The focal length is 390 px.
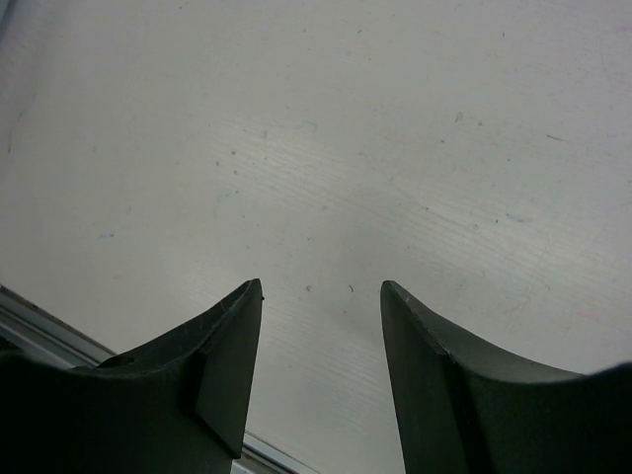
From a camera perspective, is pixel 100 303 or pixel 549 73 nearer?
pixel 549 73

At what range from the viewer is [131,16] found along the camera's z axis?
346 mm

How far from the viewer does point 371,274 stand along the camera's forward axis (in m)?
0.28

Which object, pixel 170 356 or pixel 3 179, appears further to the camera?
pixel 3 179

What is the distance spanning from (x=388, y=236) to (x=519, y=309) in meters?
0.10

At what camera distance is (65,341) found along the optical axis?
32.9cm

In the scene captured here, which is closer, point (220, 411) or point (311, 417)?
point (220, 411)

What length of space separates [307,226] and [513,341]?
0.524ft

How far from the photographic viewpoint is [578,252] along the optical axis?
24.6 centimetres

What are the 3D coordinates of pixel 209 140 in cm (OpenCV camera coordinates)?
(-9.3, -8.3, 31.5)

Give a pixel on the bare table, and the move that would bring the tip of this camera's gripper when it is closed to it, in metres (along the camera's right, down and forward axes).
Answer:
[395, 118], offset (0.053, -0.108, 0.132)

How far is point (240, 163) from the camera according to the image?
30.6cm

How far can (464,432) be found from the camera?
0.06 m

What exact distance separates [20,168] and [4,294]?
117 mm

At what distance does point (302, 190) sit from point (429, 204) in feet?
0.30

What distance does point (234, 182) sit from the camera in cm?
30.6

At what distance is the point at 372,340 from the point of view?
270 millimetres

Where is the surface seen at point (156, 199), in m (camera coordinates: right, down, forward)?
(-0.139, -0.036, 0.321)
